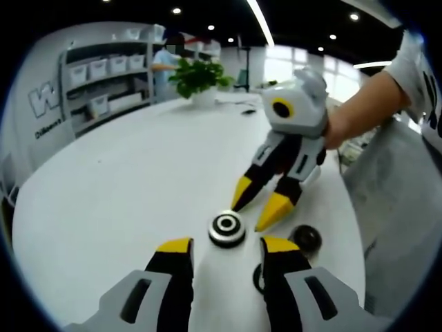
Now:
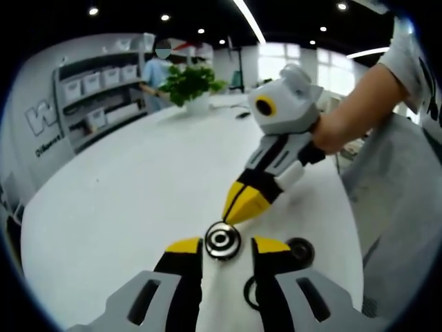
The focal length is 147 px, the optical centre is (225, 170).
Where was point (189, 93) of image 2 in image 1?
[197, 86]
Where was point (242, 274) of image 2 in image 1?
[250, 261]
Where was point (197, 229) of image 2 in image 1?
[202, 214]
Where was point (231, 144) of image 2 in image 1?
[237, 137]
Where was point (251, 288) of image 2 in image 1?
[260, 275]
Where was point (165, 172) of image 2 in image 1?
[170, 158]
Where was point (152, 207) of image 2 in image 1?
[155, 190]
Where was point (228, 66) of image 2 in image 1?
[235, 64]
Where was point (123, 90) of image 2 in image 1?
[128, 80]
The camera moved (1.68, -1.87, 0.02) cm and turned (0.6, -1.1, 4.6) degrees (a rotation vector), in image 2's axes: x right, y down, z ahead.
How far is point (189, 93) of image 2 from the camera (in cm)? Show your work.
Match in image 1: (197, 86)
Lens distortion: too large to triangulate
Depth by eye ≈ 66.8 cm
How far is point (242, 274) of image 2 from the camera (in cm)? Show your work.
Match in image 1: (250, 261)
Lens distortion: too large to triangulate
Depth by eye ≈ 12.9 cm
